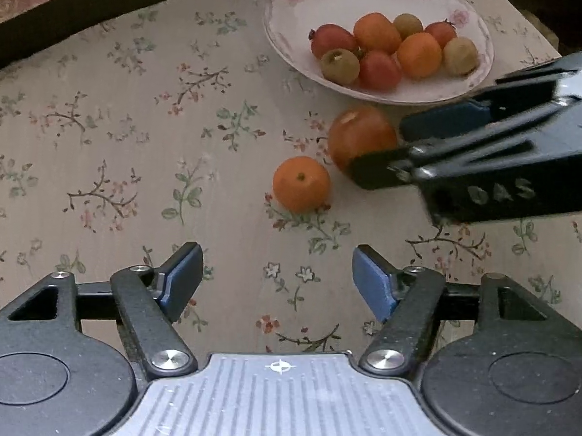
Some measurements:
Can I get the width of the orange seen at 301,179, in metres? 0.033 m
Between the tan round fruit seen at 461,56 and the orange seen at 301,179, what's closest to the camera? the orange
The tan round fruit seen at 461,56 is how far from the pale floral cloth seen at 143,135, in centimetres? 23.6 cm
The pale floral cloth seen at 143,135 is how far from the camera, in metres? 0.246 m
